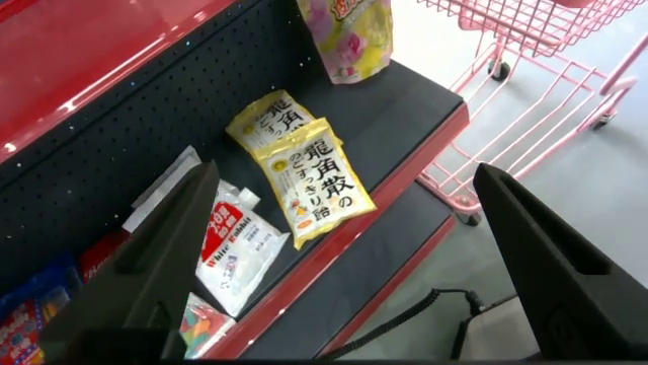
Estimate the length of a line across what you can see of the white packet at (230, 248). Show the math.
Real span ≈ 12.3 cm
Edge pixels: (206, 286), (254, 212)
Span in pixels = sqrt((254 - 206)^2 + (286 - 212)^2) = 88 px
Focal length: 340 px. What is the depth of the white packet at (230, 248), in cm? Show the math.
Distance from the camera = focal length * real span / span in pixels = 340 * 12.3 / 88 = 47.5 cm
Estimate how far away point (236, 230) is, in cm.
48.9
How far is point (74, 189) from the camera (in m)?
0.500
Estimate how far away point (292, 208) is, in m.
0.502
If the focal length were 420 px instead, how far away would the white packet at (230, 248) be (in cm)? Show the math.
Distance from the camera = focal length * real span / span in pixels = 420 * 12.3 / 88 = 58.7 cm
